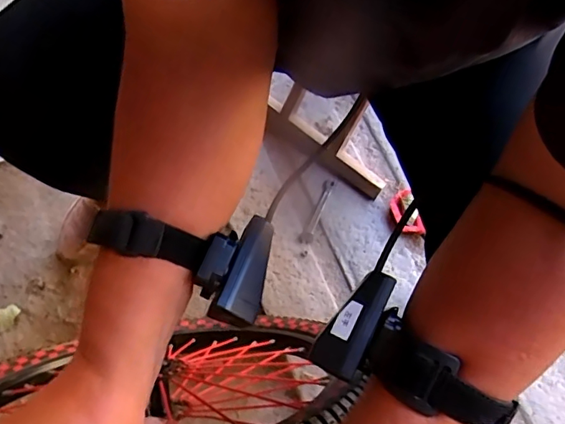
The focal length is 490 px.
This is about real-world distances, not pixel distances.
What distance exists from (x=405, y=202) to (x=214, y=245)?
0.55 metres

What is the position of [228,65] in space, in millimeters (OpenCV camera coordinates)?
(-32, -89, 302)

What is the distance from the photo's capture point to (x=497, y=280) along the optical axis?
0.862 feet

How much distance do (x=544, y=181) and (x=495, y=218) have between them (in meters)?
0.03

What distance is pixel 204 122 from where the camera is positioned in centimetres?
30.4

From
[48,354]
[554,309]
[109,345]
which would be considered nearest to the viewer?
[554,309]

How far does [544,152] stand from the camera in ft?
0.85

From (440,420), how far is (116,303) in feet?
0.64

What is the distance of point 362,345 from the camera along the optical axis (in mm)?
298

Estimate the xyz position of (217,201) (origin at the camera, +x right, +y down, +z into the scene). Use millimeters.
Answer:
(-41, -7, 319)

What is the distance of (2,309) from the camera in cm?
88.0

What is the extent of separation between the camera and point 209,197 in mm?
314

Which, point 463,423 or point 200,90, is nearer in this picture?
point 463,423

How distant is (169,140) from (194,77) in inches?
1.57

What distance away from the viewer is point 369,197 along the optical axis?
2.752ft

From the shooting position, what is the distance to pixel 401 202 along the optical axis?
813 millimetres

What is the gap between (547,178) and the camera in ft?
0.85

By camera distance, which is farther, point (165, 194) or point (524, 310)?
point (165, 194)

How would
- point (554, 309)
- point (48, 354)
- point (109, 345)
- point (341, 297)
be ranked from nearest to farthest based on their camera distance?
point (554, 309) → point (109, 345) → point (48, 354) → point (341, 297)

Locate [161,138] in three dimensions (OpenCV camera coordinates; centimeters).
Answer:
(-7.1, -4.4, 29.9)

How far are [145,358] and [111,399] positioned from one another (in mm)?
27

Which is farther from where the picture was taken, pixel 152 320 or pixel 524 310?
pixel 152 320

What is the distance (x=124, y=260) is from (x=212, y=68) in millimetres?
125
